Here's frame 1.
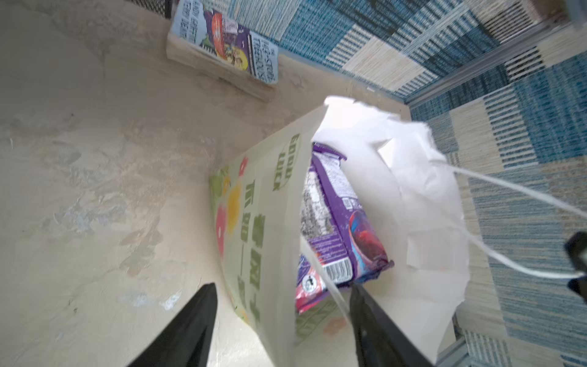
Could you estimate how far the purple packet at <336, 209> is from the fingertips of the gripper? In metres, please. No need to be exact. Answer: Approx. 0.12 metres.
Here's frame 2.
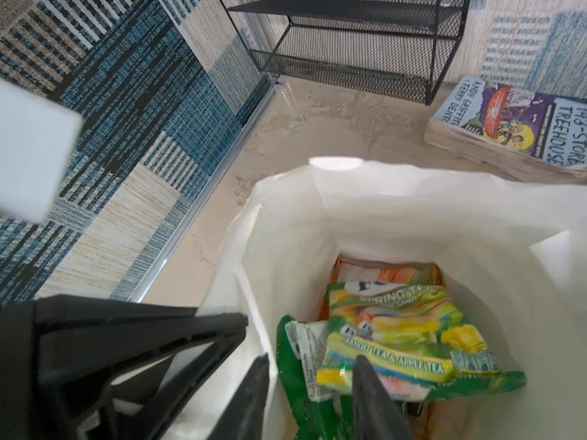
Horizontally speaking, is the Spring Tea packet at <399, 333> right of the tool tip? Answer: Yes.
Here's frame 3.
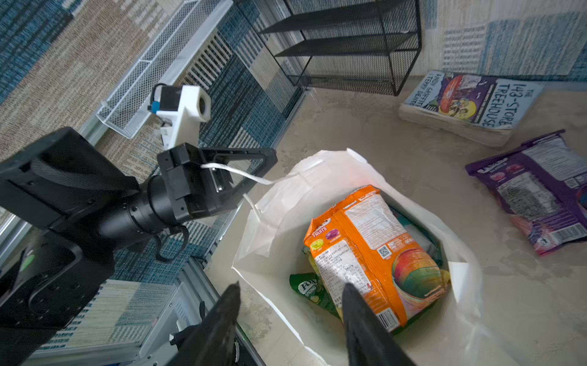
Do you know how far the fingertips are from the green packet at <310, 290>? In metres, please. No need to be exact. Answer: Approx. 0.26 metres.
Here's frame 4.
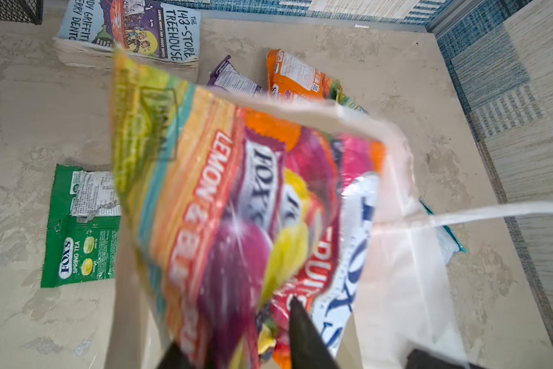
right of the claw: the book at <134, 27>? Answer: No.
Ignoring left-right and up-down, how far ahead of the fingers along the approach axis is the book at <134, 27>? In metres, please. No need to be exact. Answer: Approx. 0.39 metres.
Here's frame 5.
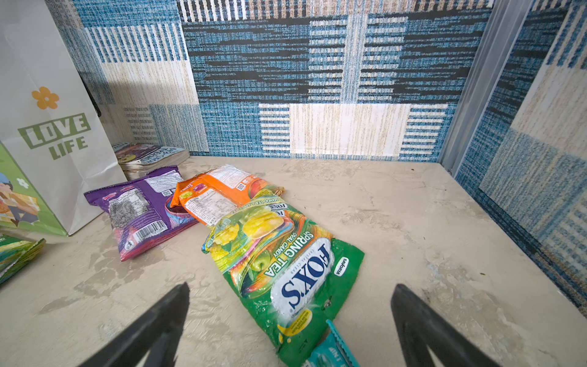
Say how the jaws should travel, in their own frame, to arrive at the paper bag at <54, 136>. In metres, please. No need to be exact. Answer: 0.31 metres left, 0.01 metres up, 0.21 metres forward.
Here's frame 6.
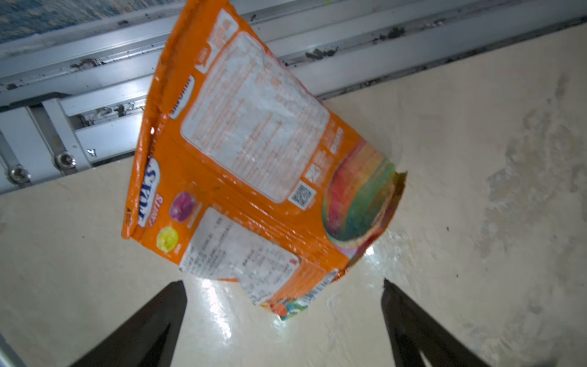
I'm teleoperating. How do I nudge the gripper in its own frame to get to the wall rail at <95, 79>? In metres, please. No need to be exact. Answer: 0.12 metres left, 0.08 metres up, 0.09 metres forward.
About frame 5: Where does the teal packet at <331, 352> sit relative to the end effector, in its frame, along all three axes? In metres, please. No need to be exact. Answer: 0.03 metres right, 0.10 metres down, 0.02 metres forward.
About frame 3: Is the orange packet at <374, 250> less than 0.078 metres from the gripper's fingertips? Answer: No.
